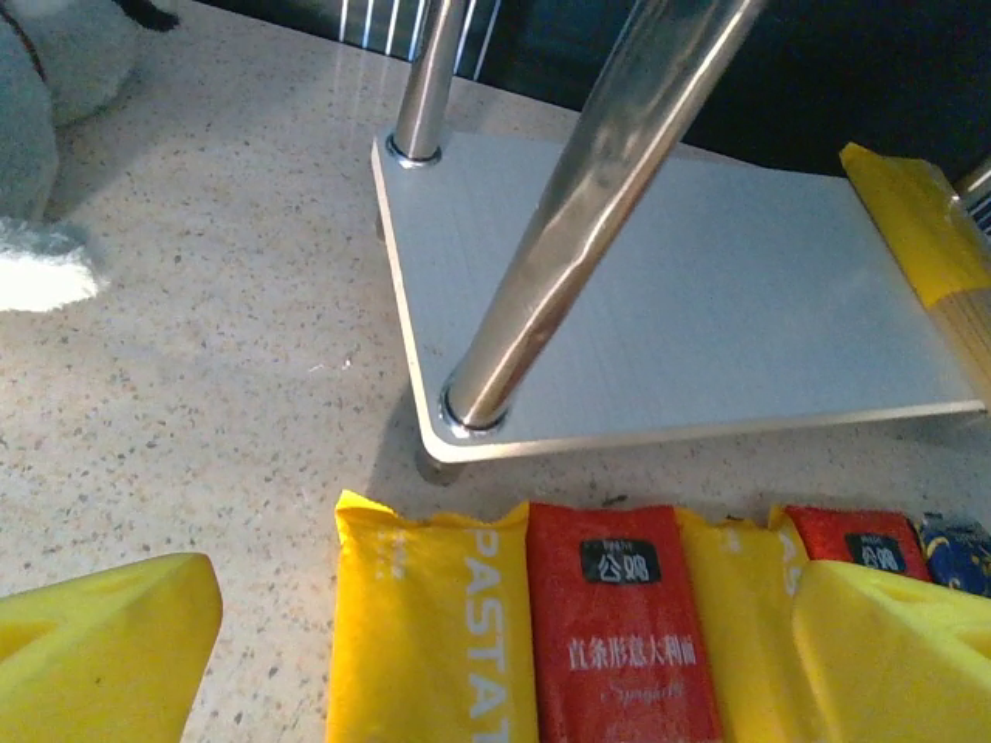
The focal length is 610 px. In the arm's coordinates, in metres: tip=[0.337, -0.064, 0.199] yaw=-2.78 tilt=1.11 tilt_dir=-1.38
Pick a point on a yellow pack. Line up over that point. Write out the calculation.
Yellow pack: at (431, 664)
Spot straight below the gripper: (357, 702)
Gap right in the picture ≈ 0.026 m
Gap up in the picture ≈ 0.015 m
Picture right, in the arm's axes = (cos(yaw), sin(yaw)) = (cos(-2.78), sin(-2.78)) = (-0.935, -0.354)
Picture up, in the arm's axes = (-sin(yaw), cos(yaw)) = (0.354, -0.935)
Move = gap right · picture right + gap up · picture up = 0.026 · (-0.935, -0.354) + 0.015 · (0.354, -0.935) = (-0.019, -0.023) m
Goal = tip + move = (0.337, -0.064) + (-0.019, -0.023) = (0.318, -0.087) m
Distance to move = √((-0.019)² + (-0.023)²) = 0.030 m
Lined up to begin with (within 0.02 m)? 0.030 ≥ 0.02, so no
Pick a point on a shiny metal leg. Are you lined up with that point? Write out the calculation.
Shiny metal leg: at (414, 143)
Spot straight below the gripper: (357, 702)
Gap right in the picture ≈ -0.016 m, after correcting for the viewing angle (in raw pixels, the point is right of the landing spot)
Gap up in the picture ≈ 0.253 m
Picture right, in the arm's axes = (cos(yaw), sin(yaw)) = (cos(-2.78), sin(-2.78)) = (-0.935, -0.354)
Picture up, in the arm's axes = (-sin(yaw), cos(yaw)) = (0.354, -0.935)
Move = gap right · picture right + gap up · picture up = -0.016 · (-0.935, -0.354) + 0.253 · (0.354, -0.935) = (0.105, -0.231) m
Goal = tip + move = (0.337, -0.064) + (0.105, -0.231) = (0.442, -0.295) m
Distance to move = √(0.105² + (-0.231)²) = 0.254 m
Lined up (within 0.02 m)? 0.254 ≥ 0.02, so no
